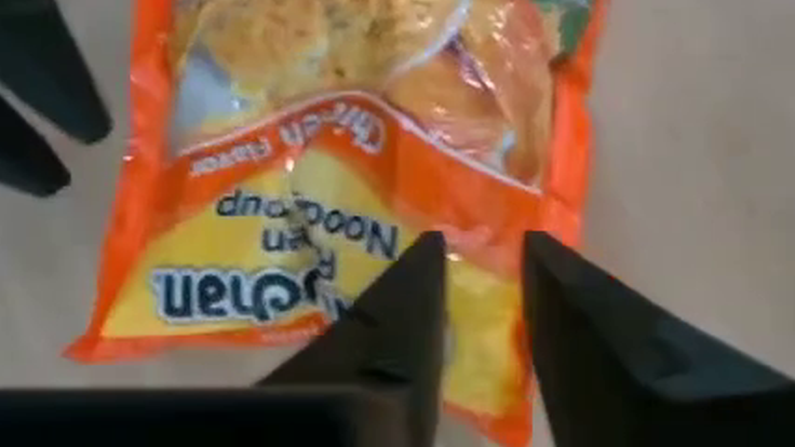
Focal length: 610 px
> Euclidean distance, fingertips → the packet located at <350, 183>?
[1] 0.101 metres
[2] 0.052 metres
[2]
